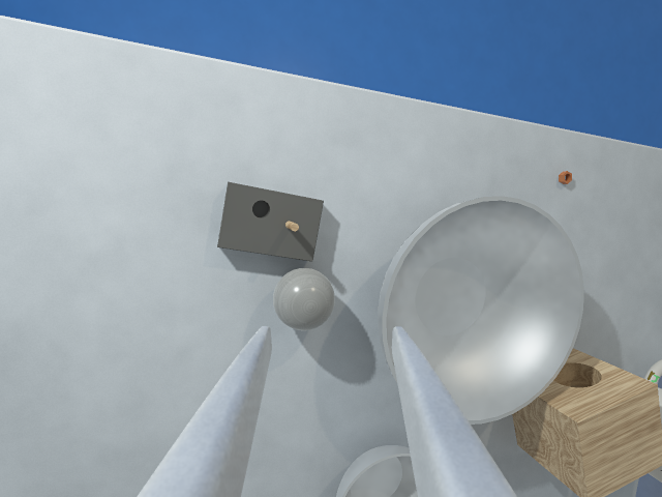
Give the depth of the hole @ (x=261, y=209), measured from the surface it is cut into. 12 mm
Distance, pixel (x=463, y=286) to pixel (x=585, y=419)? 125 mm
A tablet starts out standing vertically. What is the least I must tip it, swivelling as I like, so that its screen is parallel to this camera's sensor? 73 degrees
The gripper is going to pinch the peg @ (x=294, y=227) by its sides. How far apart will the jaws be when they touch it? 5 mm
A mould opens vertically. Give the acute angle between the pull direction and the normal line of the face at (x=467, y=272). 0 degrees
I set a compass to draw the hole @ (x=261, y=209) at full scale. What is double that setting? 12 mm
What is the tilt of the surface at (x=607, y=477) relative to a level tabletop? 0 degrees
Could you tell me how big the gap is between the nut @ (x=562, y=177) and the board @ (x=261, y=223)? 214 mm
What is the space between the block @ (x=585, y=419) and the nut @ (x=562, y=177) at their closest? 154 mm
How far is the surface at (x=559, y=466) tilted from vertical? 0 degrees
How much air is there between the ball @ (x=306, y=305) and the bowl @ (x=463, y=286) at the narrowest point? 30 mm
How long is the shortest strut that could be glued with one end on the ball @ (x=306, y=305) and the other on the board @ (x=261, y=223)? 5 mm
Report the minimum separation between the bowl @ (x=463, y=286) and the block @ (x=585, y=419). 17 mm
